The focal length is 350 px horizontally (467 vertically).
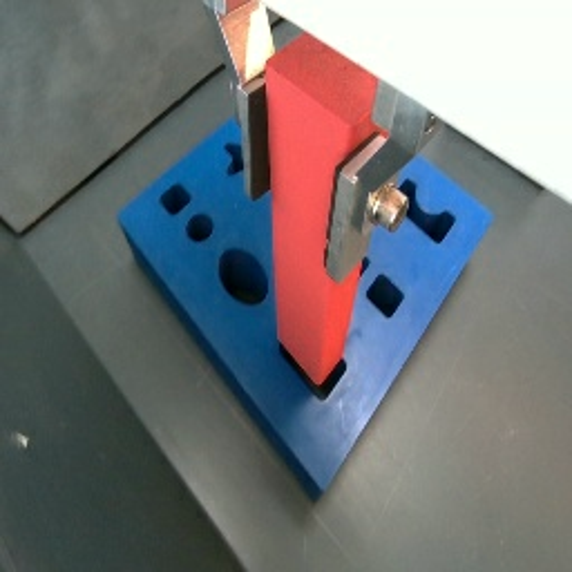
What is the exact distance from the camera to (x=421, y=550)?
243 mm

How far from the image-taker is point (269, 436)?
258 mm

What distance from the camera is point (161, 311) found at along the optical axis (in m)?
0.313

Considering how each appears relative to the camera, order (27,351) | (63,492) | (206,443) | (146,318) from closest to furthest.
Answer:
(63,492) < (27,351) < (206,443) < (146,318)

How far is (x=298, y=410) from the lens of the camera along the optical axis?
230mm

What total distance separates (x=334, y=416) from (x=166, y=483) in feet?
0.393

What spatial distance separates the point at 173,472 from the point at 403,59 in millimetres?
252

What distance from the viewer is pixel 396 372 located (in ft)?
0.793

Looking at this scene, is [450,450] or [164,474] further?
[450,450]

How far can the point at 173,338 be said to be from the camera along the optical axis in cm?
30.3

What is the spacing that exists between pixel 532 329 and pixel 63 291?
16.84 inches

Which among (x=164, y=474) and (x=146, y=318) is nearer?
(x=164, y=474)

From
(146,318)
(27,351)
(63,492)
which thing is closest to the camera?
(63,492)

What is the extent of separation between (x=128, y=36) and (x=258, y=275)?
0.261 m

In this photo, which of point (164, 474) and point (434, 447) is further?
point (434, 447)

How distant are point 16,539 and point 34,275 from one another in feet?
0.778

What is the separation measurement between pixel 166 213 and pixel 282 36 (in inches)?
11.82

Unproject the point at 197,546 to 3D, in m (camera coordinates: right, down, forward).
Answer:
(-0.050, 0.120, 0.215)

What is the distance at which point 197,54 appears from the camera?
0.424m

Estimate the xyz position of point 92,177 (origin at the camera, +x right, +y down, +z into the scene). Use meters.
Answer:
(-0.200, -0.089, 0.373)

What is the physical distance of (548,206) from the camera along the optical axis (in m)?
0.369

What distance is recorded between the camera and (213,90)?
43.2 cm

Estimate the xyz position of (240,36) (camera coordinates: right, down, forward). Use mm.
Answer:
(-14, -70, 128)
